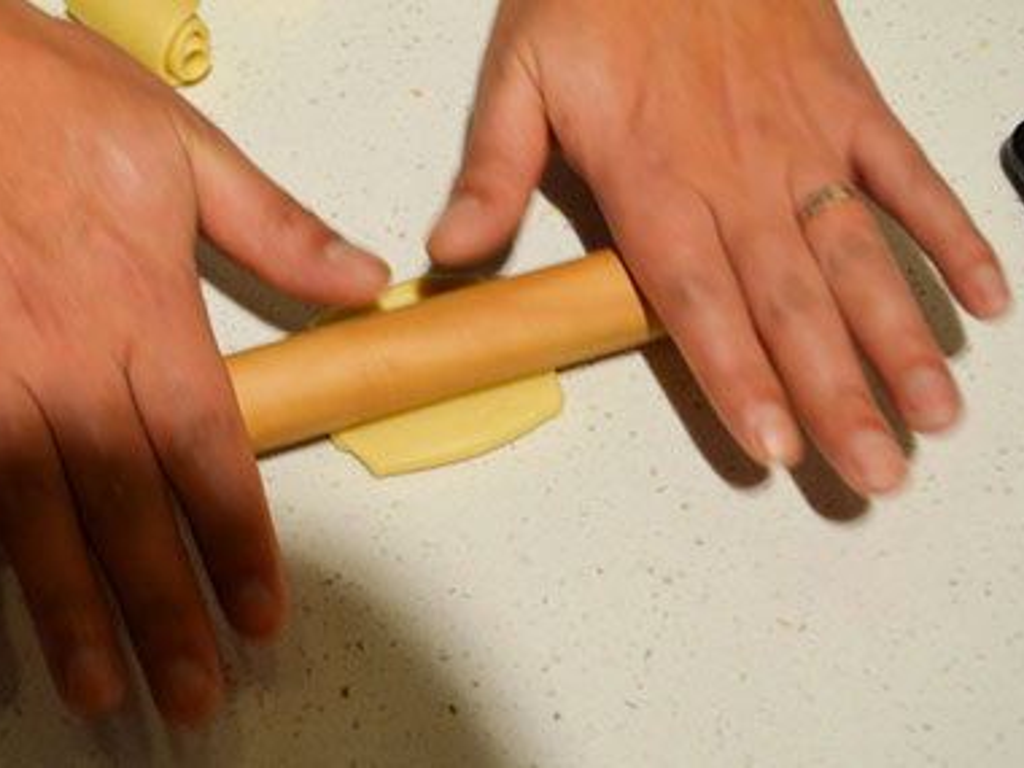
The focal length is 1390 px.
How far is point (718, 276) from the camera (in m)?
0.385
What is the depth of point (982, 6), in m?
0.473
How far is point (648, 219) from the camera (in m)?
0.396
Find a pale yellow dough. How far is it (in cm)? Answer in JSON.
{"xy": [448, 416], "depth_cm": 40.2}
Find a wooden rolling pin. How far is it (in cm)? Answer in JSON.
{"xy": [289, 389], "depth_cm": 38.1}
